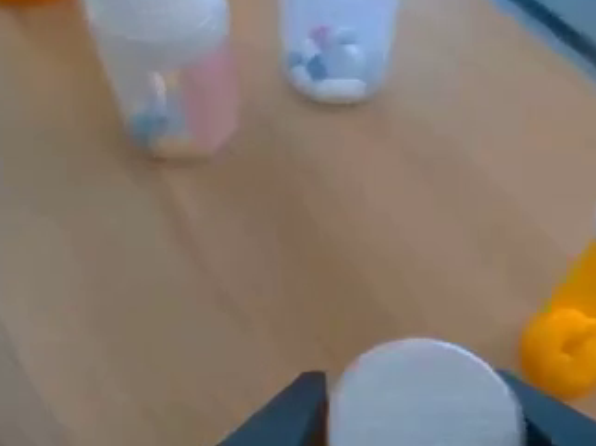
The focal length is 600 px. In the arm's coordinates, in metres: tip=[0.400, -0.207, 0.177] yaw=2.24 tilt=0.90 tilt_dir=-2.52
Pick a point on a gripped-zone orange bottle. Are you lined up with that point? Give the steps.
Gripped-zone orange bottle: pixel (428, 428)
Spot straight below the gripper: (415, 394)
Gap right in the picture ≈ -0.003 m
Gap up in the picture ≈ -0.015 m
Picture right, in the arm's axes = (cos(yaw), sin(yaw)) = (cos(2.24), sin(2.24)) = (-0.620, 0.784)
Picture up, in the arm's axes = (-sin(yaw), cos(yaw)) = (-0.784, -0.620)
Move = gap right × picture right + gap up × picture up = -0.003 × (-0.620, 0.784) + (-0.015) × (-0.784, -0.620) = (0.014, 0.007) m
New position = tip + move = (0.400, -0.207) + (0.014, 0.007) = (0.414, -0.200) m
Distance to move = √(0.014² + 0.007²) = 0.016 m
Lined up (within 0.02 m)? 0.016 < 0.02, so yes
